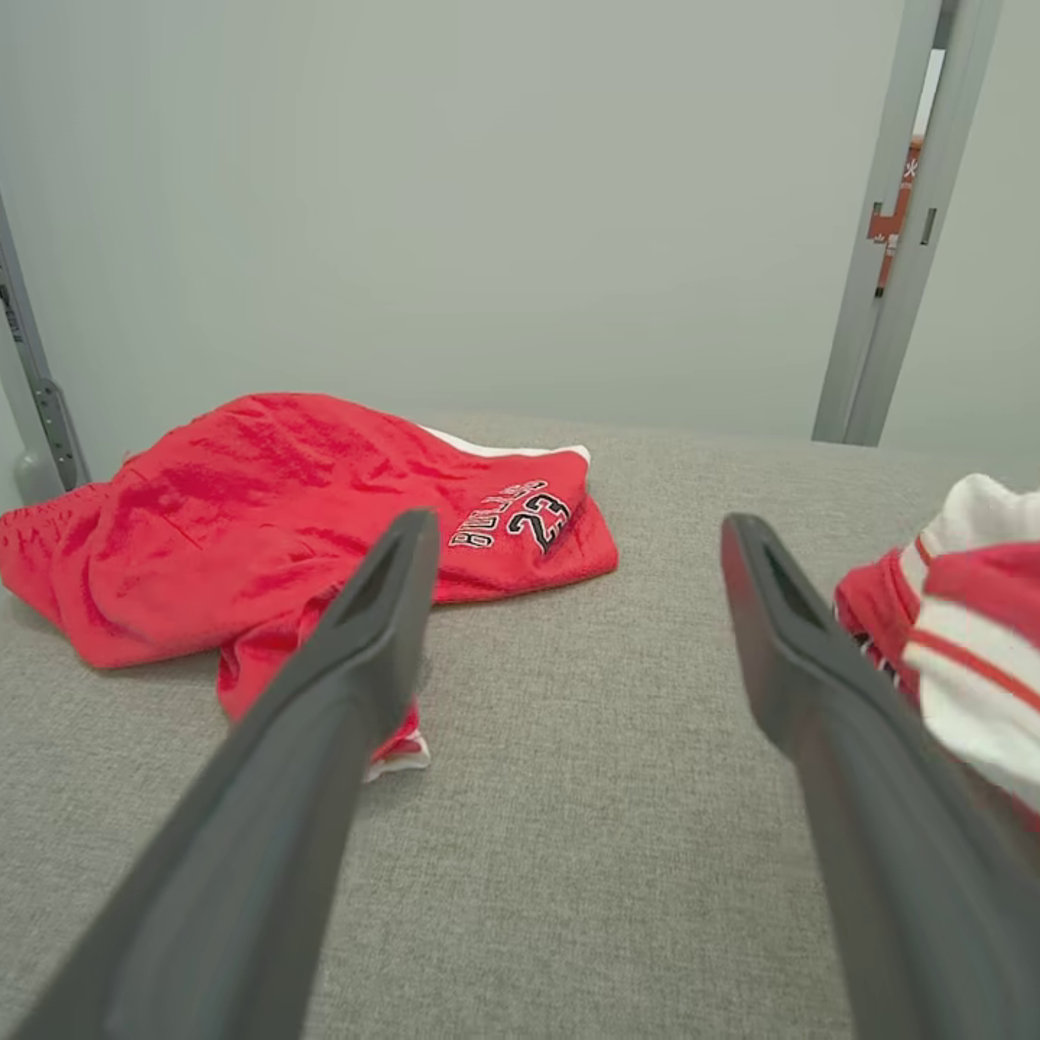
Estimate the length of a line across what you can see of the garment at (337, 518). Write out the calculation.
Actual size ≈ 24.4 cm
Edges: (60, 628), (514, 449)
Size in pixels = √((514 - 60)² + (628 - 449)²) = 488 px
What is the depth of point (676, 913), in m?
0.206
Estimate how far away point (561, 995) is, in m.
0.189
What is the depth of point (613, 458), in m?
0.448
